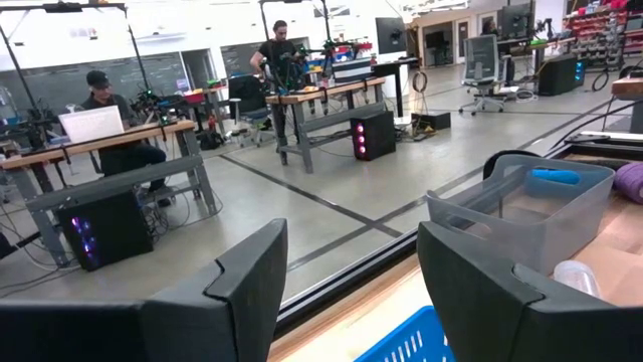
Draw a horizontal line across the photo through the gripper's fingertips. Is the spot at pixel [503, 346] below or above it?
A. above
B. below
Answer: B
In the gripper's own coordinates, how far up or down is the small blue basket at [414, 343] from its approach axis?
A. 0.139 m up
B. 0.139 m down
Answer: B
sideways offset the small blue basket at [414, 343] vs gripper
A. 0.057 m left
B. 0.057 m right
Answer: B
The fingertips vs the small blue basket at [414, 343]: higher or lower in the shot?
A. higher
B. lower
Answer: A
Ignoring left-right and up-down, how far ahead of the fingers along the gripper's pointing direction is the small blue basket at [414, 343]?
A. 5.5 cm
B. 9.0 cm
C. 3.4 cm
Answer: B
